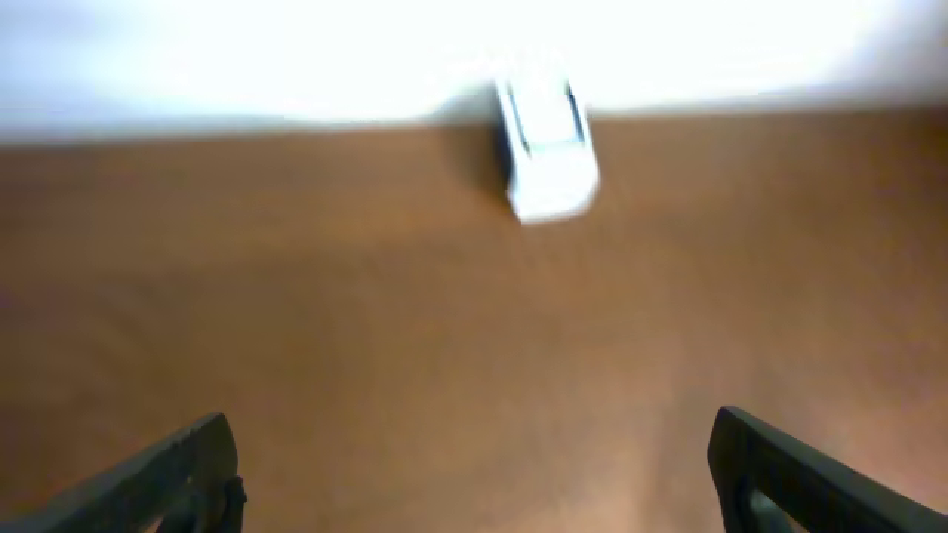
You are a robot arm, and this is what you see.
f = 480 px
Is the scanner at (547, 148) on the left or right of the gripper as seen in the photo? Confirmed: right.
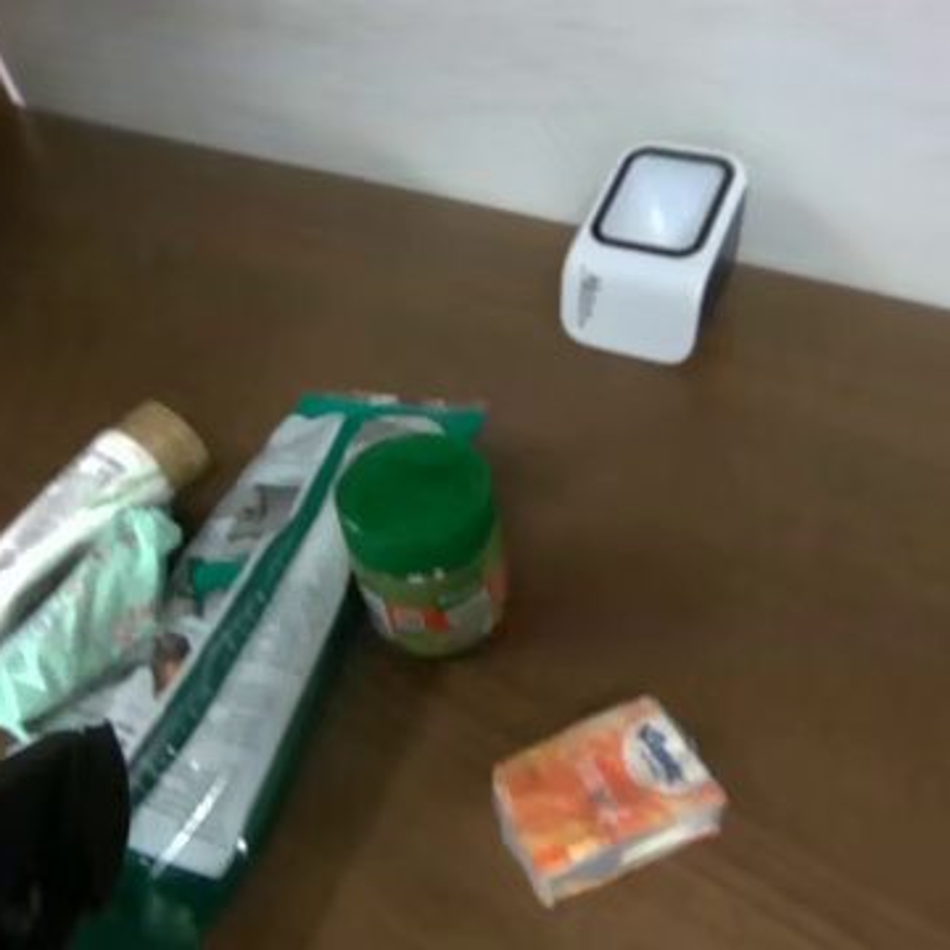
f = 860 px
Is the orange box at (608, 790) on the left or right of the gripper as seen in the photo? Confirmed: right.
